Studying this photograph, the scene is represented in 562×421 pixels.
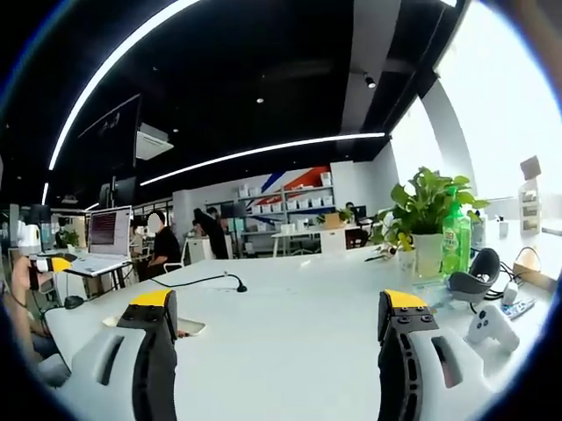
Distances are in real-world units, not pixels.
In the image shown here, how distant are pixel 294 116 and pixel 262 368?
144.22 inches

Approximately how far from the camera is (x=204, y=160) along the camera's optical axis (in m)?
4.275

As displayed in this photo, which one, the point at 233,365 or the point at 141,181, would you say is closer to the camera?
the point at 233,365

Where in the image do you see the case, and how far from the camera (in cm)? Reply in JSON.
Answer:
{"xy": [189, 327], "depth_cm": 33.4}

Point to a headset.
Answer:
[474,279]

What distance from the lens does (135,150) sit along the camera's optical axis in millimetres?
548

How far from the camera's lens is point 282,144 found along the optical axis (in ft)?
12.174

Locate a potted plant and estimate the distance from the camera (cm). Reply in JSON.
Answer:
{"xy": [426, 220], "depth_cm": 46.7}

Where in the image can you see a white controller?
(492, 326)

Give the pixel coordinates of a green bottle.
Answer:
(457, 241)

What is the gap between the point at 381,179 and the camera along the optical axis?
174.85 inches

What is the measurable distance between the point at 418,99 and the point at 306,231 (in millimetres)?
3029

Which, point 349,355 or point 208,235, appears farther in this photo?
point 208,235

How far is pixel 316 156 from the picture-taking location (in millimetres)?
5377

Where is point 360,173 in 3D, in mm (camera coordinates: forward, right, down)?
(5074, 2435, -1099)

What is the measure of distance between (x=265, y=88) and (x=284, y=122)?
1.128 metres

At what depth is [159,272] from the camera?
1814 mm

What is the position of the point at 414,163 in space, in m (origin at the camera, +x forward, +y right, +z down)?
(2.710, 2.528, -0.870)

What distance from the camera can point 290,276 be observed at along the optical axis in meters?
0.723

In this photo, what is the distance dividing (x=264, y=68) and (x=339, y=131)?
2.300 metres

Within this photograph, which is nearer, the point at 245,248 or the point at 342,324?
the point at 342,324

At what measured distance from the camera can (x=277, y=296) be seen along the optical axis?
1.738 ft
